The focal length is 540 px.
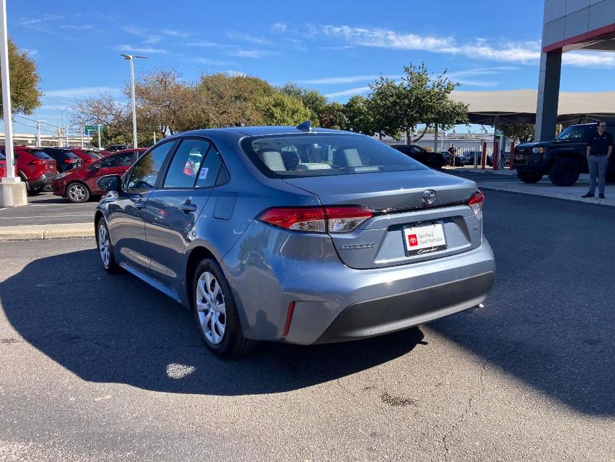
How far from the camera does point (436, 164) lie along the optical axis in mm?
32406

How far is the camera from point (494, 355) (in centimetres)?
377

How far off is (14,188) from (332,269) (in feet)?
41.8

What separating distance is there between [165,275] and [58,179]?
12281 millimetres

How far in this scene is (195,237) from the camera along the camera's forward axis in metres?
3.76

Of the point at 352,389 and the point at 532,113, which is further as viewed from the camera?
the point at 532,113

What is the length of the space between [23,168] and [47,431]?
52.8 feet

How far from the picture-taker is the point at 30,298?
5328 mm

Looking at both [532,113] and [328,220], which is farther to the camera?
[532,113]

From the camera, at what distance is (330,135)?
4.37m

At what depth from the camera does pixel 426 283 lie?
10.7 feet

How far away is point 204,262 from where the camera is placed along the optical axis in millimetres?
3676

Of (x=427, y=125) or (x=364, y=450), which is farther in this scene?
(x=427, y=125)

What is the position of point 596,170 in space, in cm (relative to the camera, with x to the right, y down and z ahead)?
(711, -149, 1321)

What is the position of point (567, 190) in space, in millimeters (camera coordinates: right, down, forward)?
(7612, -1178, 15742)

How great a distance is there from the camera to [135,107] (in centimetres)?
4109

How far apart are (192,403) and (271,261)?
38.1 inches

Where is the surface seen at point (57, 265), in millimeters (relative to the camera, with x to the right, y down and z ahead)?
(-3121, 436, 6711)

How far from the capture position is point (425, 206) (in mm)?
3354

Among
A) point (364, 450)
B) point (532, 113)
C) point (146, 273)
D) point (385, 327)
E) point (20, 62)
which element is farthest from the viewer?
point (532, 113)

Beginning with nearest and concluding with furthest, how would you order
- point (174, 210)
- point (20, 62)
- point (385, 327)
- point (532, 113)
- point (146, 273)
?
point (385, 327), point (174, 210), point (146, 273), point (20, 62), point (532, 113)

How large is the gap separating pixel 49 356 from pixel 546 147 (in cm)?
1666

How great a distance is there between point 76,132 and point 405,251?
5432 centimetres
